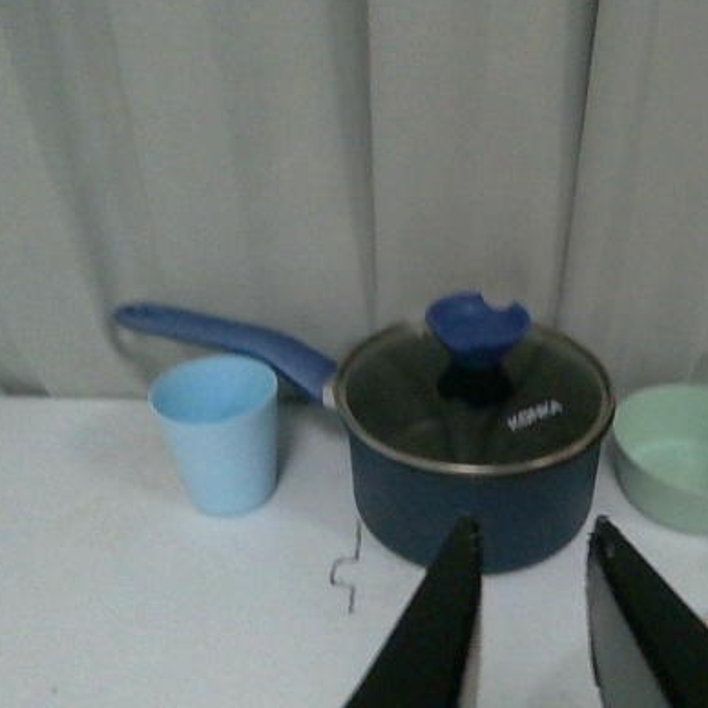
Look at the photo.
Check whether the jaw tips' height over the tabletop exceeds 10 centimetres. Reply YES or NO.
YES
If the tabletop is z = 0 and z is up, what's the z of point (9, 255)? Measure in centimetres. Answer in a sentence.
It's 14.1 centimetres up.
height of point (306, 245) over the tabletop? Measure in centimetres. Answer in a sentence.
It's 14.9 centimetres up.
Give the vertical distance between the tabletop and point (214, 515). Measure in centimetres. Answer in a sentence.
Its height is 0.0 centimetres.
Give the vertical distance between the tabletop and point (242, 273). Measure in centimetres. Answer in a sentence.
It's 12.9 centimetres up.
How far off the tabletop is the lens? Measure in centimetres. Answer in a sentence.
The camera is at 33.4 centimetres.
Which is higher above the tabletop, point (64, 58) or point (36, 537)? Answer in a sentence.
Point (64, 58) is higher.
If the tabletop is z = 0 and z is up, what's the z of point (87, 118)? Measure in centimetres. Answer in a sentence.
Its height is 22.8 centimetres.
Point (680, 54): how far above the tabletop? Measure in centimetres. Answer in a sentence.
Its height is 27.4 centimetres.
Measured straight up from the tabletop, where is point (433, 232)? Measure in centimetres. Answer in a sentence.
Its height is 16.2 centimetres.
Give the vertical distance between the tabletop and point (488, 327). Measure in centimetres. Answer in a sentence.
Its height is 13.8 centimetres.
